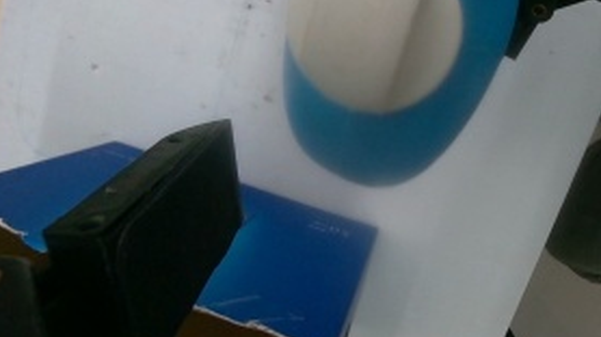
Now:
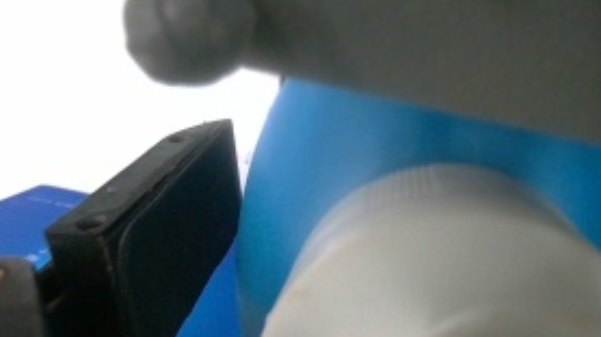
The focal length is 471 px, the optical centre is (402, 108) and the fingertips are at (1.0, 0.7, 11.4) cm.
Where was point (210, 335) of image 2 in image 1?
[259, 288]
